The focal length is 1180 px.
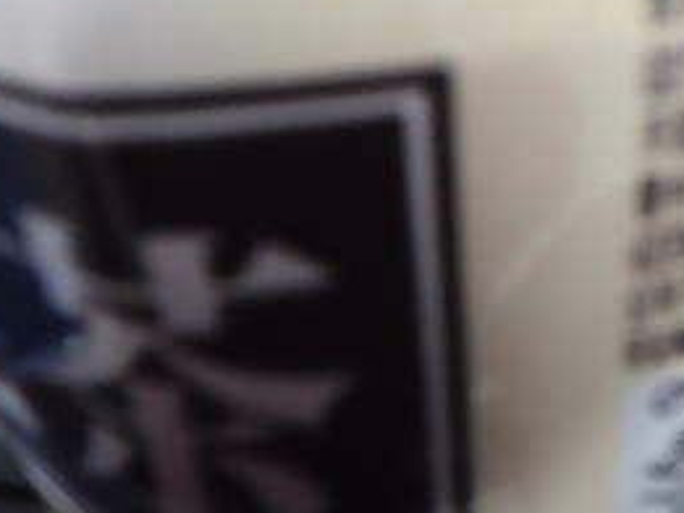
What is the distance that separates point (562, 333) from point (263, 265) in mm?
15

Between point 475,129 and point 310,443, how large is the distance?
0.060ft

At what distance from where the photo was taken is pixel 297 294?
0.052 meters

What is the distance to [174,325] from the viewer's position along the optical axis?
2.11 inches

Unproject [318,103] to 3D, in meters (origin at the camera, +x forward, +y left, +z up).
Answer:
(0.047, 0.001, 0.006)

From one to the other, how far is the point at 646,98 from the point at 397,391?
0.018 metres

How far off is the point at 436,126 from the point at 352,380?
1.4 cm

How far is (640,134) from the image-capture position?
0.051 meters

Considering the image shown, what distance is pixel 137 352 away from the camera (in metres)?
0.055

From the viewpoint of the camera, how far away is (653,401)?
0.060 meters

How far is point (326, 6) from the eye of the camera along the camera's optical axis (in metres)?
0.046

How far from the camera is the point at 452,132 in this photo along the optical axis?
48mm

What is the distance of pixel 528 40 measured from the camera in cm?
4.7

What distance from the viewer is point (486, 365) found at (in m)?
0.055

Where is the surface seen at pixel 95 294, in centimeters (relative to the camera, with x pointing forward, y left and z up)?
(5.3, 1.1, -0.2)

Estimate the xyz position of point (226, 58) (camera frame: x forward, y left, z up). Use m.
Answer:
(0.046, 0.004, 0.008)
